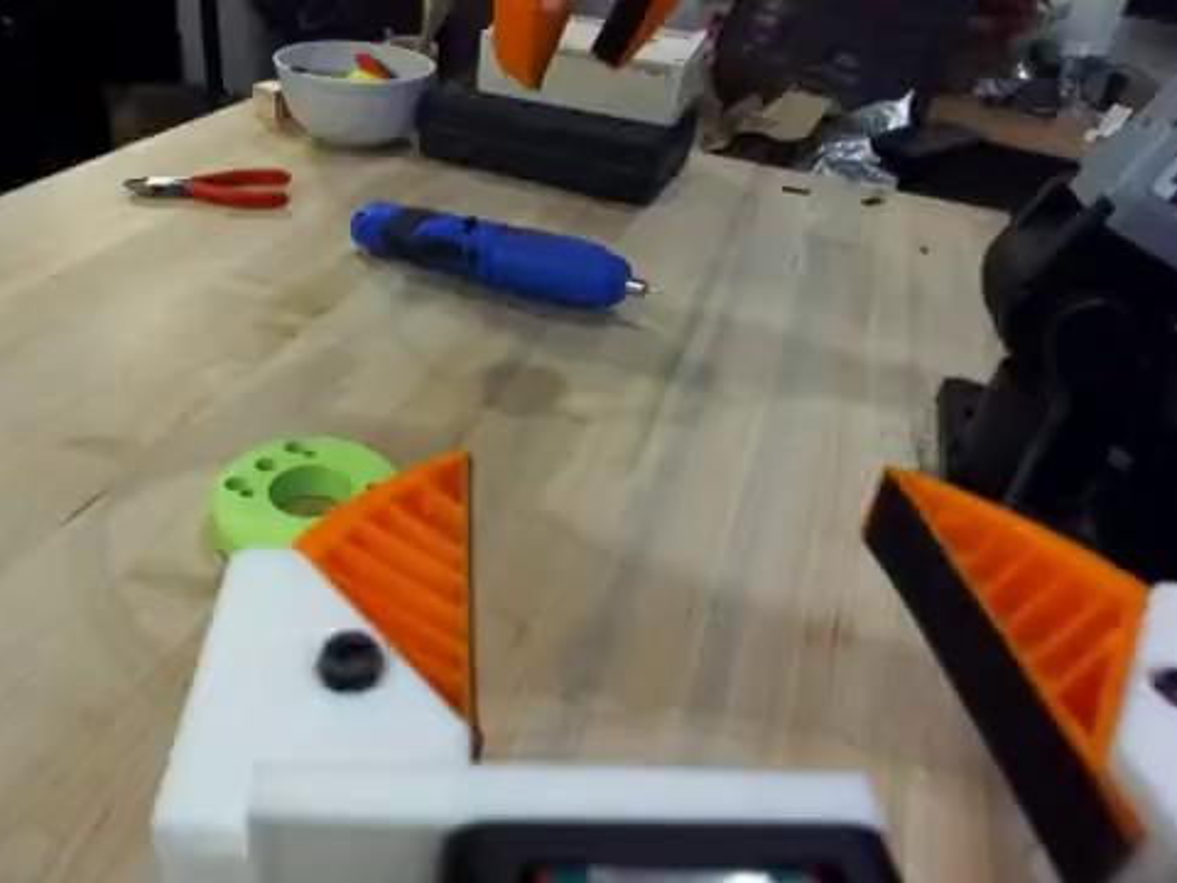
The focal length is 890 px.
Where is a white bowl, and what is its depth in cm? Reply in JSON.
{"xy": [351, 87], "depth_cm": 79.1}
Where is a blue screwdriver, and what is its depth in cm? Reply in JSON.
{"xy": [494, 253], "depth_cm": 61.0}
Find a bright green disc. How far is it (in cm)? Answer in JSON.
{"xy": [293, 486], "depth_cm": 42.3}
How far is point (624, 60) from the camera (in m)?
0.47
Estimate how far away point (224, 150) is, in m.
0.83
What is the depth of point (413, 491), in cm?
17.4
